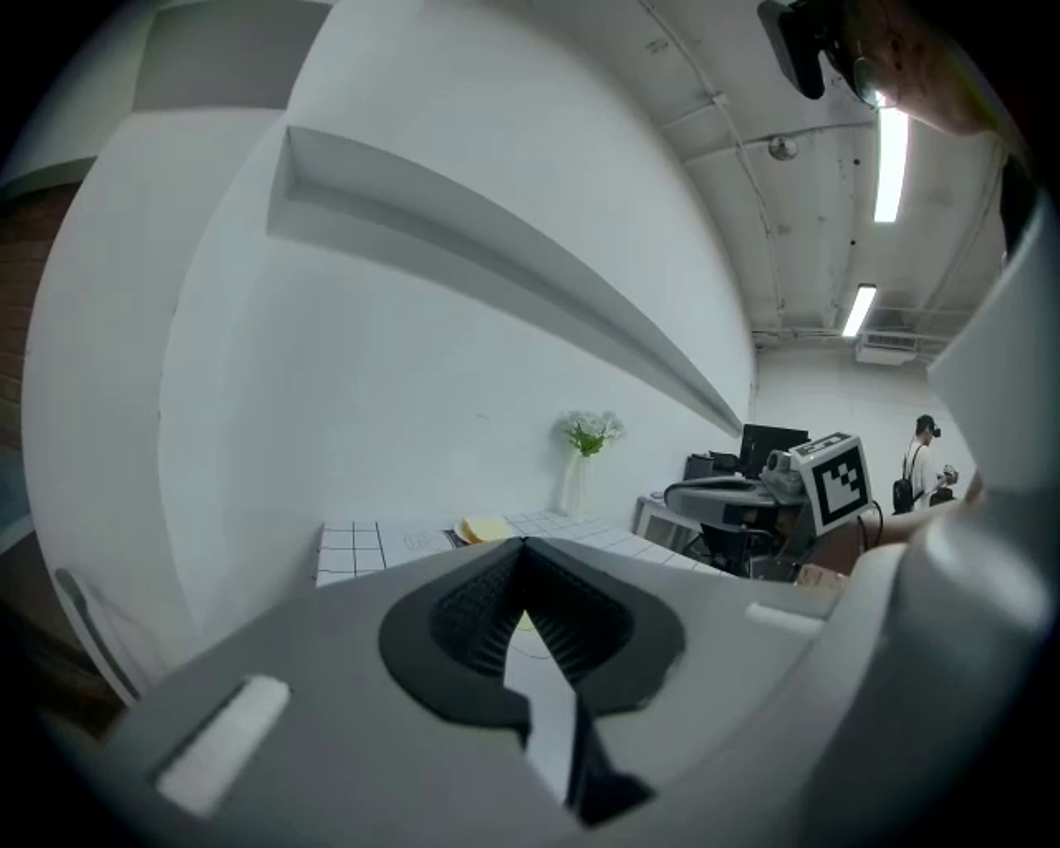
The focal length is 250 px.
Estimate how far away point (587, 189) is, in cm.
56.4
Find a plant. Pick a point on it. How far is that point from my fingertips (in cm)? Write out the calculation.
Where the fingertips would meet: at (543, 534), depth ≈ 11.0 cm
Plant: at (587, 431), depth ≈ 75.2 cm
Forward = object depth − fingertip depth = 75.2 − 11.0 = 64.2 cm
Right of the fingertips ≈ 17.8 cm
Down from the fingertips ≈ -1.8 cm
Distance = √(forward² + right² + down²) = √(64.2² + 17.8² + (-1.8)²) = 66.6 cm
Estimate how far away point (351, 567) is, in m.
0.330
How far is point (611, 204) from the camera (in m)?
0.639
